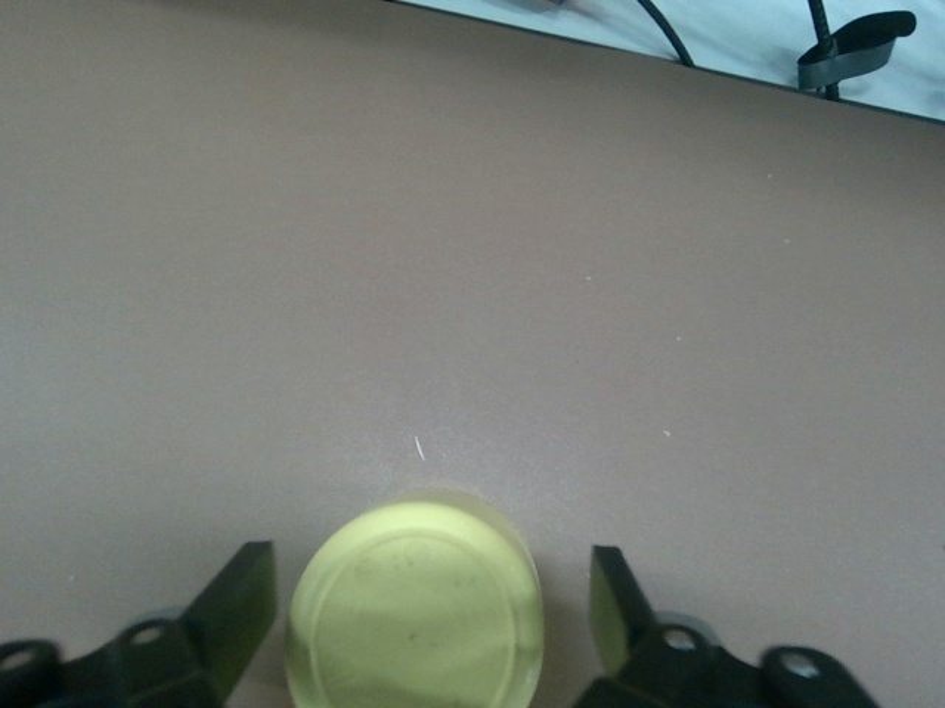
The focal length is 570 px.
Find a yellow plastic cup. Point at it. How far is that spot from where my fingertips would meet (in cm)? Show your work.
Where the fingertips would meet: pixel (438, 564), depth ≈ 16.4 cm
Yellow plastic cup: pixel (415, 612), depth ≈ 12.2 cm
Forward = object depth - fingertip depth = 12.2 - 16.4 = -4.2 cm
Right of the fingertips ≈ -0.2 cm
Down from the fingertips ≈ -0.5 cm
Straight-line distance = √(forward² + right² + down²) = √((-4.2)² + (-0.2)² + (-0.5)²) = 4.2 cm
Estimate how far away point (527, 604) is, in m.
0.126
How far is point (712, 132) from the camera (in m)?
0.266
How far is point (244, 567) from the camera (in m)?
0.136
